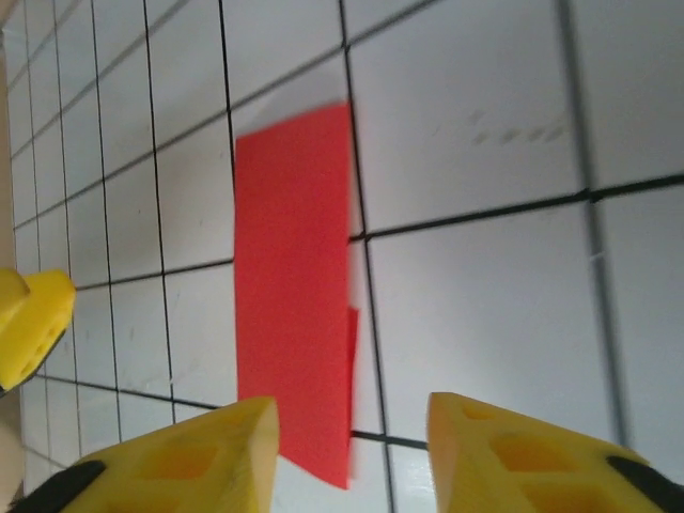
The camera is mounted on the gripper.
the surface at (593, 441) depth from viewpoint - 0.067 meters
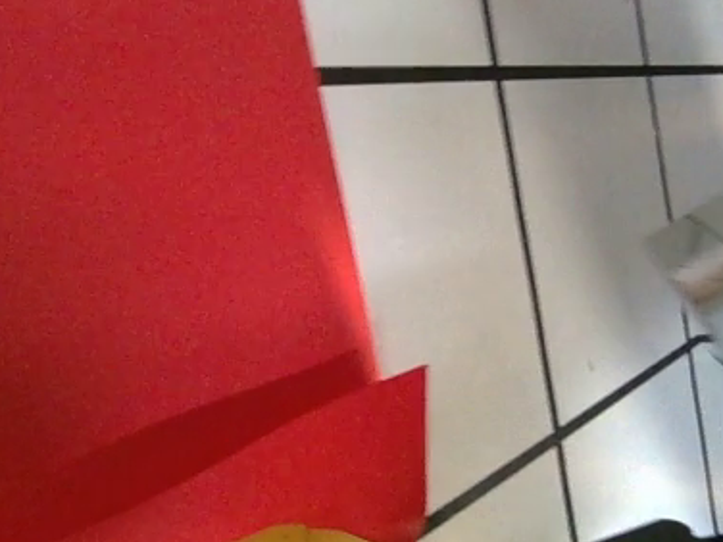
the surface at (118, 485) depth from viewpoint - 0.114 meters
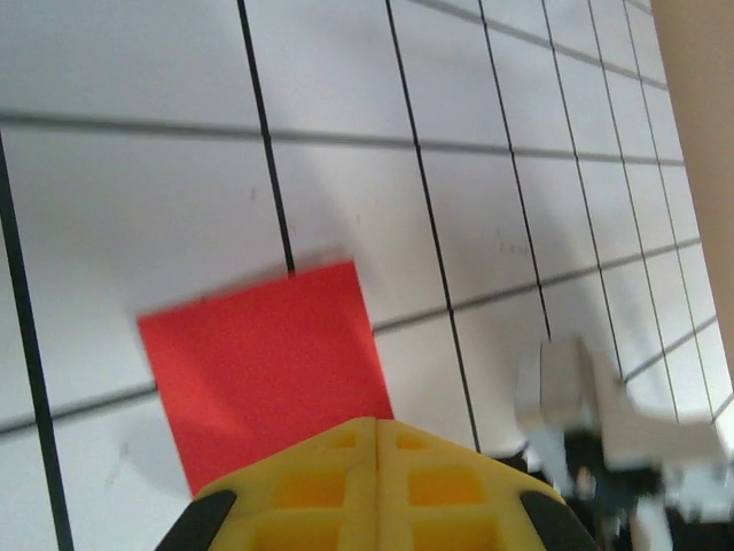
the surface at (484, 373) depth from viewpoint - 0.279 meters
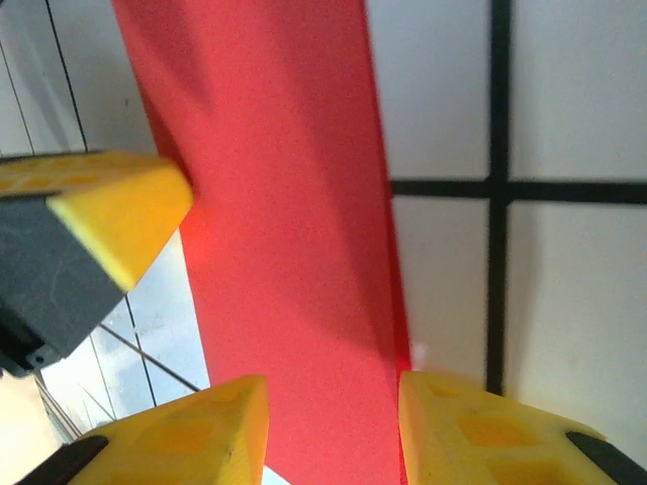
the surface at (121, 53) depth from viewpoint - 0.147 meters
